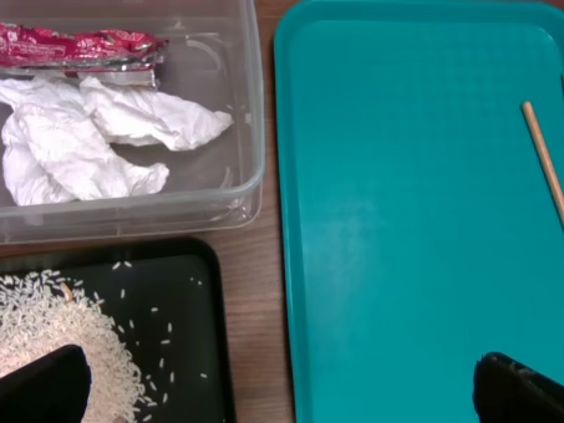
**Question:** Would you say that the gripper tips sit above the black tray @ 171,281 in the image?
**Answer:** No.

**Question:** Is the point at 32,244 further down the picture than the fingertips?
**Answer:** No.

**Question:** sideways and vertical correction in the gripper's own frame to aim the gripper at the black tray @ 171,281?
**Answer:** Left 9.0 cm; down 11.1 cm.

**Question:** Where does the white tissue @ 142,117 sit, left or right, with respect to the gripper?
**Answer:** Left.

